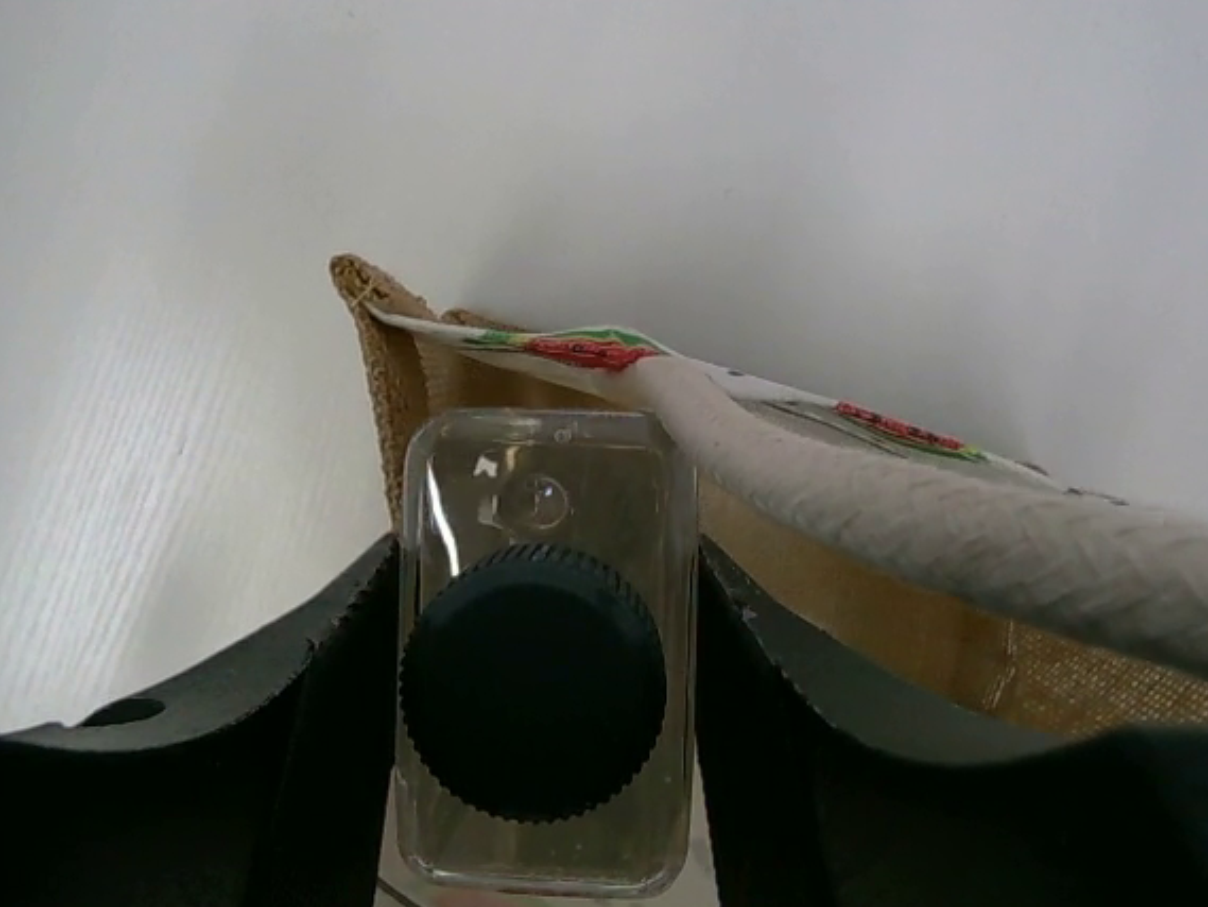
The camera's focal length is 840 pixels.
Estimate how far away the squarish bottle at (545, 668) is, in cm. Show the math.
True span ≈ 7.3 cm
Edge pixels: (540, 892), (552, 410)
Span in pixels = √((552 - 540)² + (892 - 410)²) = 482 px
Depth = focal length · true span / span in pixels = 840 · 7.3 / 482 = 12.7 cm
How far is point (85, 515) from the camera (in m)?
0.294
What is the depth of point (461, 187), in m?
0.296
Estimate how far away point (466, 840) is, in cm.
12.4
